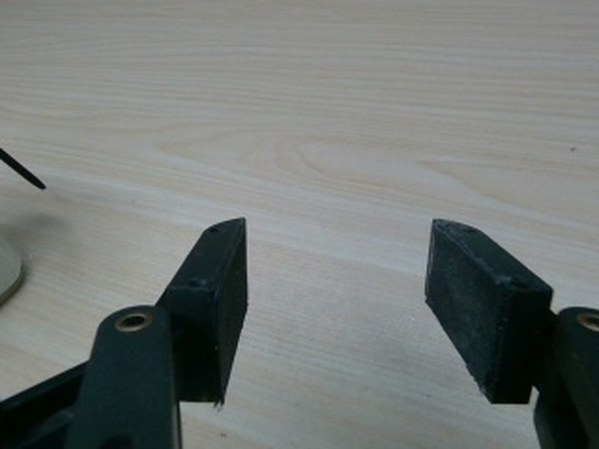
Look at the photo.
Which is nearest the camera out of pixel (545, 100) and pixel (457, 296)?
pixel (457, 296)
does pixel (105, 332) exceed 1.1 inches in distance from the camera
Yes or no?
Yes
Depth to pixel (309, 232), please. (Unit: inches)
7.7
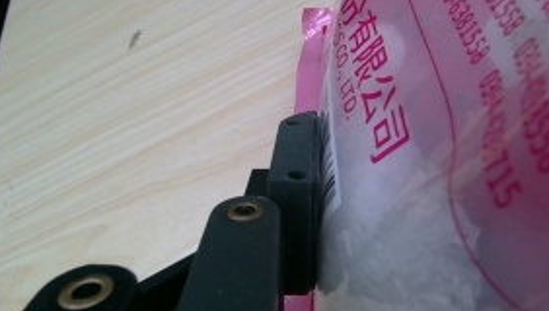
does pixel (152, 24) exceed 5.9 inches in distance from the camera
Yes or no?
Yes
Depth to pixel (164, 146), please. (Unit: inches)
8.0
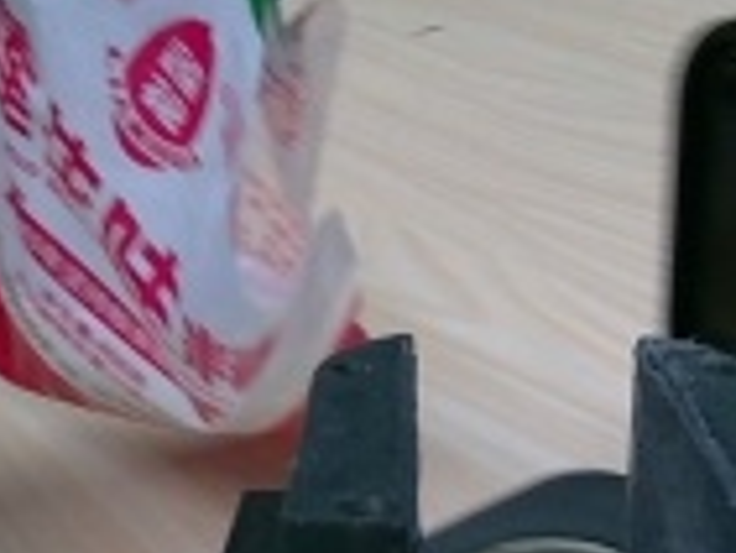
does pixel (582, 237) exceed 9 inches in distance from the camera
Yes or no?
Yes
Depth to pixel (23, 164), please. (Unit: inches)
9.9
